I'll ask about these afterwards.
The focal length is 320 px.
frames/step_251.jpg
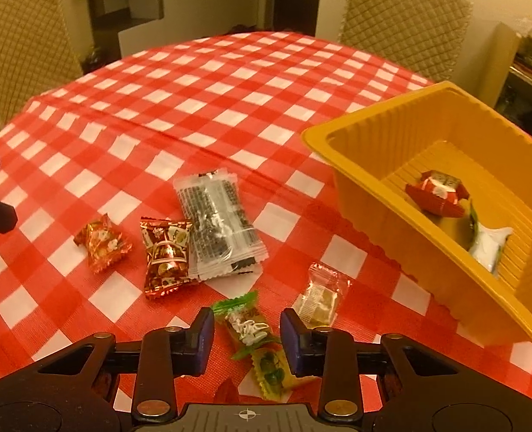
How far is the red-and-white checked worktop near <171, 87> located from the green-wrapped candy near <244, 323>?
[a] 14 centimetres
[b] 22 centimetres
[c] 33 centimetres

[c]

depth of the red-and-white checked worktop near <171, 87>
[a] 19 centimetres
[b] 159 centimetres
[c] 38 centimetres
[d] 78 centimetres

[c]

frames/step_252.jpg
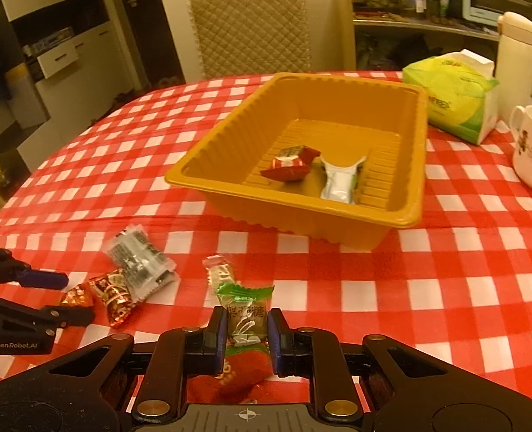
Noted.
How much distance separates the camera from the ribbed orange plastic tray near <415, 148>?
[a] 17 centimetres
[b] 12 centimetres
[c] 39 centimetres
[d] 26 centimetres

[d]

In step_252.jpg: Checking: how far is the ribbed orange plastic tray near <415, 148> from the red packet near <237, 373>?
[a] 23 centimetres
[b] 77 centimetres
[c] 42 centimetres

[a]

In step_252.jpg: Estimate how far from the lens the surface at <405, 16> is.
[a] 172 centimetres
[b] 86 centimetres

[b]

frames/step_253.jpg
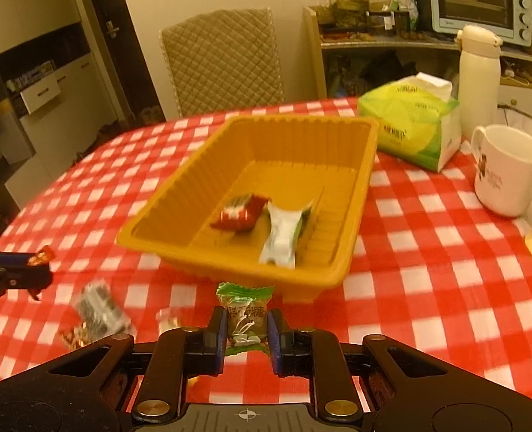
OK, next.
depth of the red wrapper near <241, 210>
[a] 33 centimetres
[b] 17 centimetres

[a]

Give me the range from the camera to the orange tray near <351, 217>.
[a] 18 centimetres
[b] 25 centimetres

[b]

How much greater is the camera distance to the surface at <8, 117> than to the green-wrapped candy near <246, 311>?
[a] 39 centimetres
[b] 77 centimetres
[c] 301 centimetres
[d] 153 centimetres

[d]

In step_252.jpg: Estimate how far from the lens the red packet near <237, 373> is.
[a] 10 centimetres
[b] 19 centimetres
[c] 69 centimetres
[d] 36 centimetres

[b]

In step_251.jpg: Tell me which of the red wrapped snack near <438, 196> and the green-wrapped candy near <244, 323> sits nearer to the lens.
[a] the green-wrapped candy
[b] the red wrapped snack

[a]

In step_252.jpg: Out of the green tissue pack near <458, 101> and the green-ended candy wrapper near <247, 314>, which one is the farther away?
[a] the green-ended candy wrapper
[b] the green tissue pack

[b]

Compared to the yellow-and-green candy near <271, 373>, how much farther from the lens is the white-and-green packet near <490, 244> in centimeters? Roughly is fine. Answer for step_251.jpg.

5 centimetres

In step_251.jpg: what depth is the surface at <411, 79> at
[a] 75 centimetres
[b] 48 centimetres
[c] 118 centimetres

[b]

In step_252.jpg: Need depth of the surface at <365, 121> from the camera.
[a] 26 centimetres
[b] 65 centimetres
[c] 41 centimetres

[c]

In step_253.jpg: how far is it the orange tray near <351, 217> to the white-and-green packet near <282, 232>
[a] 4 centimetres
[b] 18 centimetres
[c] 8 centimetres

[c]

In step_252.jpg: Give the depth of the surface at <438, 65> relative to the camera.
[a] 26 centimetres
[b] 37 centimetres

[b]

